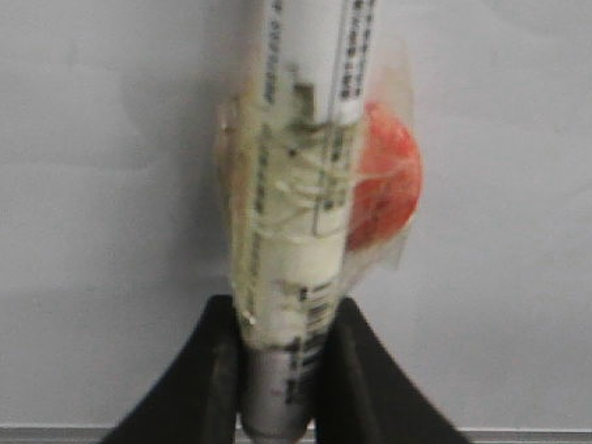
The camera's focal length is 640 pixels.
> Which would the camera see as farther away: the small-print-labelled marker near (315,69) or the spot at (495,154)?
The spot at (495,154).
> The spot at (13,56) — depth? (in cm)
11.7 cm.
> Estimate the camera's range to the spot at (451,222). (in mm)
148 mm.
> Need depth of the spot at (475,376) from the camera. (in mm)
185 mm.
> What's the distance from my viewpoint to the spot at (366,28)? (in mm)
91 mm.
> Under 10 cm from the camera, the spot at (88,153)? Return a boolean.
False
